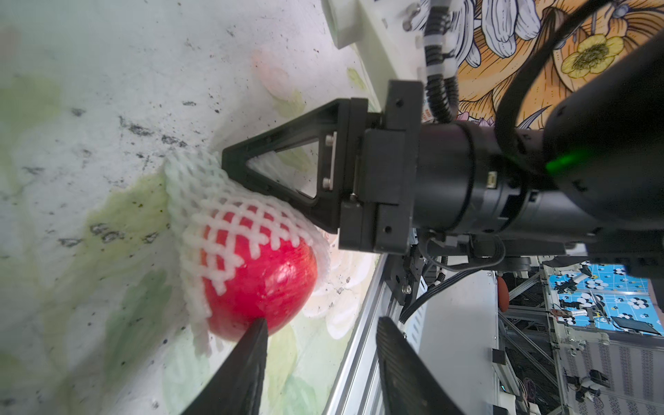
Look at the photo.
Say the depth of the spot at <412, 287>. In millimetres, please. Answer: approximately 287 mm
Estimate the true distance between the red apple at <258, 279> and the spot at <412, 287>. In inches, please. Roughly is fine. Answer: approximately 10 in
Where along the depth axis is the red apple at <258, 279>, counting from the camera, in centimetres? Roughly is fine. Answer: approximately 9 cm
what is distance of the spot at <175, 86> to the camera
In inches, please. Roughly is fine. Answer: approximately 6 in
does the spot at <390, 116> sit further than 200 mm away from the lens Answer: no
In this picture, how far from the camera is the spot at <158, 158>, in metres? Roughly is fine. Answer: approximately 0.13 m
